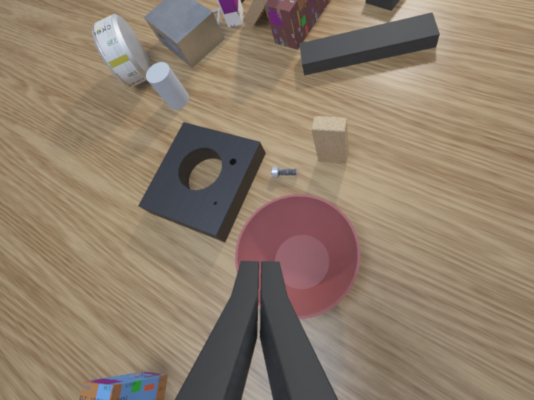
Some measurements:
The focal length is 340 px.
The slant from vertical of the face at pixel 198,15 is 90 degrees.
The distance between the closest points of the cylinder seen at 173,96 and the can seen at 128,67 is 1.1 inches.
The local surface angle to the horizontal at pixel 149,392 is 90 degrees.
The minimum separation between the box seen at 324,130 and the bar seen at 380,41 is 4.2 inches.
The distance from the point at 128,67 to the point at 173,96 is 2.7 inches.
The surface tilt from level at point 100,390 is 0 degrees.
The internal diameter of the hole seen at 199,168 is 2.0 inches.
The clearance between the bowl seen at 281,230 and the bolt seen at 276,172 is 2.0 inches.
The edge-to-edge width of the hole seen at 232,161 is 0.3 inches.
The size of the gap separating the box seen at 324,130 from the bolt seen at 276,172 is 0.9 inches.
